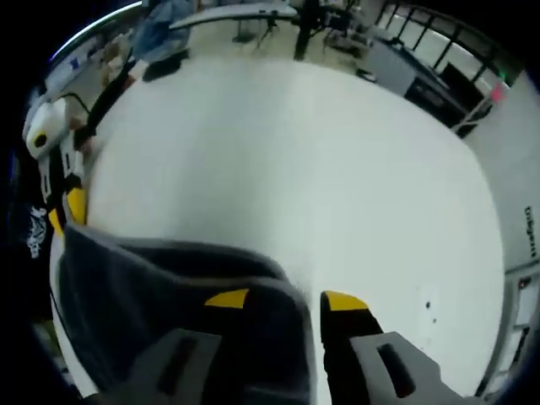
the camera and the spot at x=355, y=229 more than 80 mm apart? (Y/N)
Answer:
Y
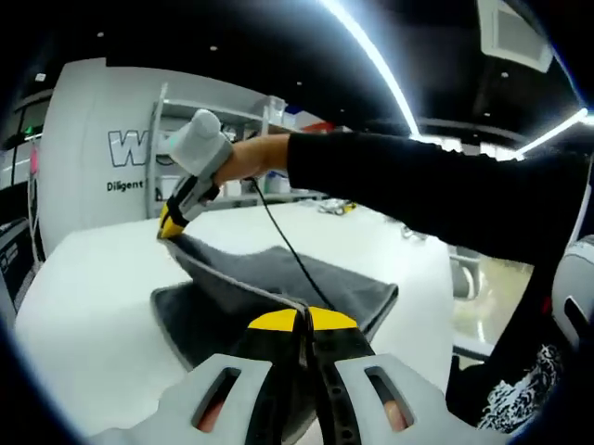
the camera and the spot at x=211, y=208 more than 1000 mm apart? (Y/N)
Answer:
Y
